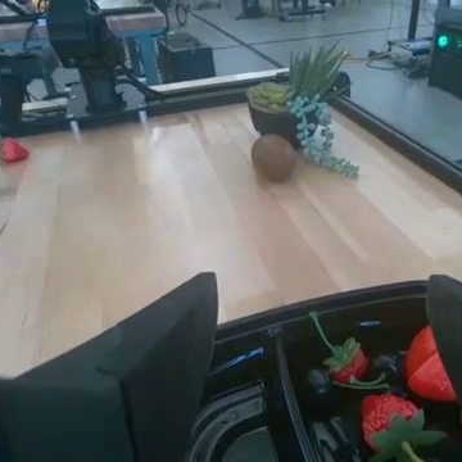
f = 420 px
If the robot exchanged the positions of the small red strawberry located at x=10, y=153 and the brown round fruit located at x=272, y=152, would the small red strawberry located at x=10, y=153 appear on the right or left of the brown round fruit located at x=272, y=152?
right

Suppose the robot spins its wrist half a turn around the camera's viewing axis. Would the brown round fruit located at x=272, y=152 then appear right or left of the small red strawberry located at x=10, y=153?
left

